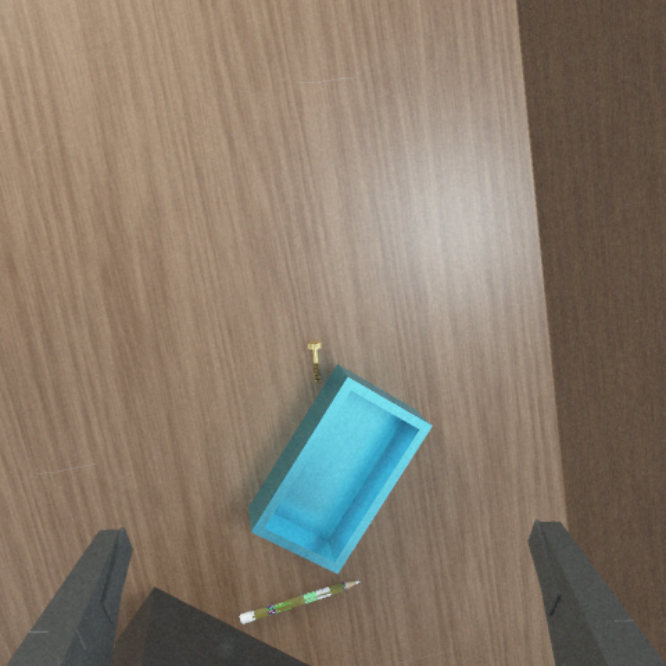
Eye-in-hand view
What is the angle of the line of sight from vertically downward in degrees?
15

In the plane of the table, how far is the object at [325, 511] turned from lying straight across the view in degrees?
58

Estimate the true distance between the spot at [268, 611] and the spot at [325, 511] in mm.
89

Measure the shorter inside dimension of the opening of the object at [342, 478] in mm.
58

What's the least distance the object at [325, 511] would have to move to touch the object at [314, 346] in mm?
5

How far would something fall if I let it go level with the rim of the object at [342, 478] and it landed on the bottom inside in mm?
31

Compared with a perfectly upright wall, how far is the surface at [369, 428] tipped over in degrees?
90

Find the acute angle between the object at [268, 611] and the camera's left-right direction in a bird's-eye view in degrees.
13

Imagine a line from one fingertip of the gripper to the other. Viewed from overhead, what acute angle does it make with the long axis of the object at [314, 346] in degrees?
87

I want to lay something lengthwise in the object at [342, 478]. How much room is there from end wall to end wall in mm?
112

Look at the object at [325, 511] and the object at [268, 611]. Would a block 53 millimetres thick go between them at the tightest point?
no

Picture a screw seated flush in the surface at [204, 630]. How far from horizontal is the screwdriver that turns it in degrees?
0

